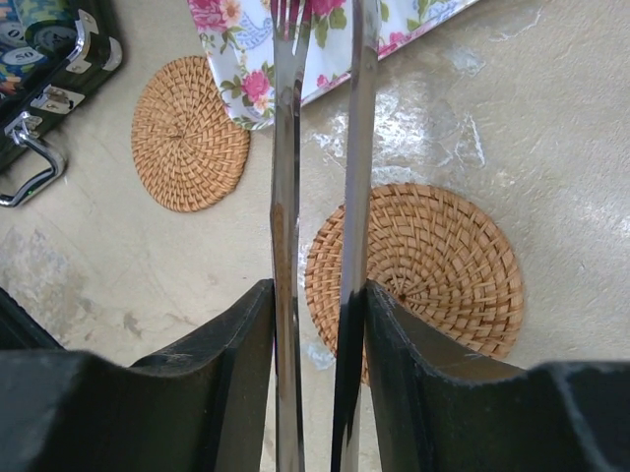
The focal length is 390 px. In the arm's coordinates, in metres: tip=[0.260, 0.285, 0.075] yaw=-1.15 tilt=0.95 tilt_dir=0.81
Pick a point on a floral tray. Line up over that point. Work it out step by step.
Floral tray: pixel (232, 27)
Spot straight below the gripper: (369, 275)
Gap right in the image ≈ -0.082 m
Gap up in the image ≈ 0.142 m
Image right, in the arm's axes = (cos(yaw), sin(yaw)) = (cos(-1.15), sin(-1.15)) = (0.408, -0.913)
Image up, in the arm's axes = (-sin(yaw), cos(yaw)) = (0.913, 0.408)
Move = gap right × image right + gap up × image up = -0.082 × (0.408, -0.913) + 0.142 × (0.913, 0.408) = (0.096, 0.133) m
Goal = tip + move = (0.260, 0.285) + (0.096, 0.133) = (0.356, 0.418) m
Distance to move = √(0.096² + 0.133²) = 0.164 m
Already lined up (within 0.02 m)? 0.164 ≥ 0.02, so no
